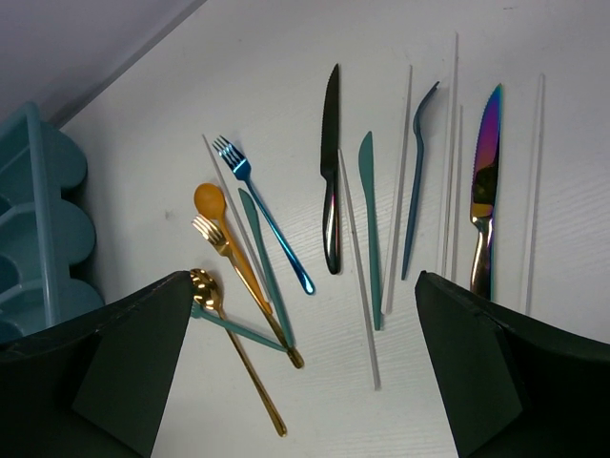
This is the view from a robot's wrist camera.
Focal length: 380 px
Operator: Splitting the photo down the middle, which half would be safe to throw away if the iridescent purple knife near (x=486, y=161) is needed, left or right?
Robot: left
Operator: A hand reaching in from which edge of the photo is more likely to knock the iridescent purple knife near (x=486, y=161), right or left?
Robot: right
